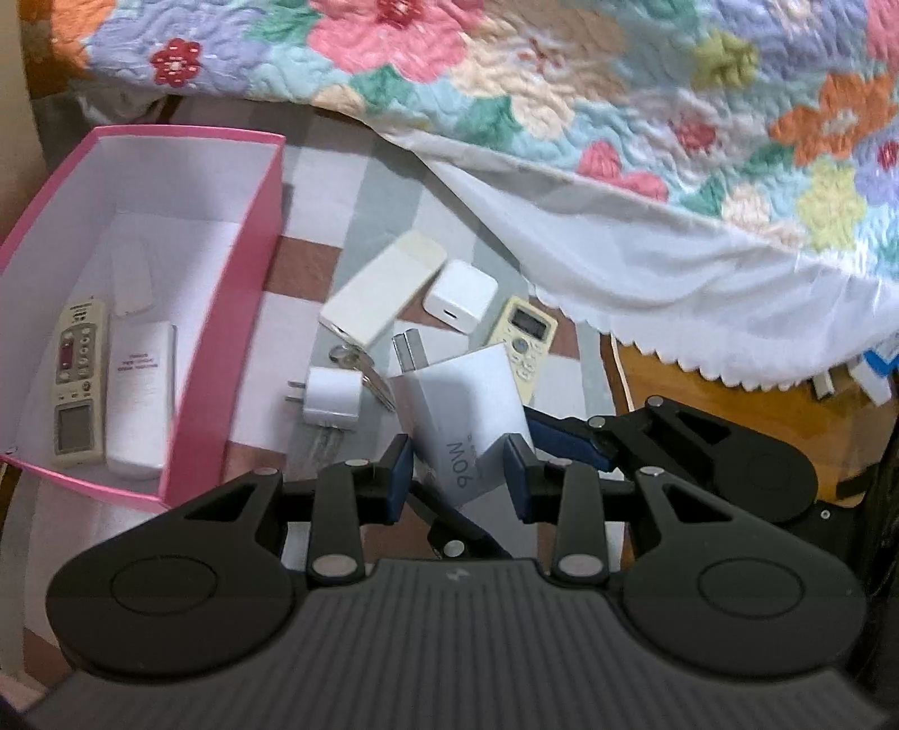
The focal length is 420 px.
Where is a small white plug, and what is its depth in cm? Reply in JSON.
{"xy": [332, 399], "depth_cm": 28.4}
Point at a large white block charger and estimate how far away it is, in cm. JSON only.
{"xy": [461, 416], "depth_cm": 15.3}
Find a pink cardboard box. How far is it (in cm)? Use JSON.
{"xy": [225, 359], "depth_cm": 24.1}
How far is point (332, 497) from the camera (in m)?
0.085
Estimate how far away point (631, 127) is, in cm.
33.3
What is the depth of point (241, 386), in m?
0.286
